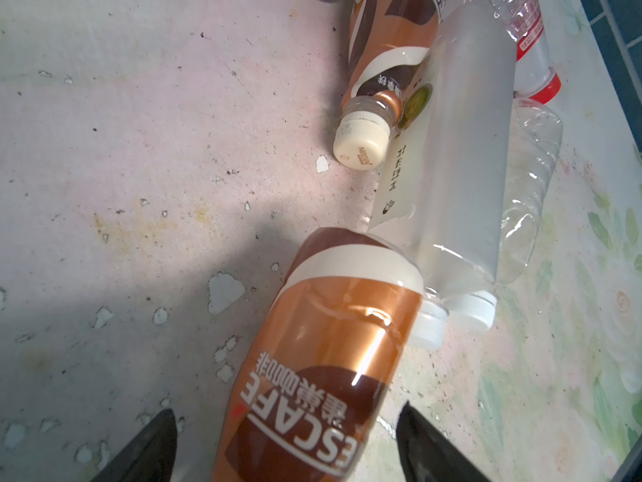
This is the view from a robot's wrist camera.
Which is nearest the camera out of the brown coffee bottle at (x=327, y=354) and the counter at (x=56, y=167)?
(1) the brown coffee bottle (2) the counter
1
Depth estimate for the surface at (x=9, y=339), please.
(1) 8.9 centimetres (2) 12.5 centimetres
1
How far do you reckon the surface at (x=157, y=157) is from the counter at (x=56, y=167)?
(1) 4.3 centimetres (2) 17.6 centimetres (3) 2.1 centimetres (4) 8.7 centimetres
1
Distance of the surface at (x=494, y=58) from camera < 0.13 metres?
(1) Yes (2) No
2
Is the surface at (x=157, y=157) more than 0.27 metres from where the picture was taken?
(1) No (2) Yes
1
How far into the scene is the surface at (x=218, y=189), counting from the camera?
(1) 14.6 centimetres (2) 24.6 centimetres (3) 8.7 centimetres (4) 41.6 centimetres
1
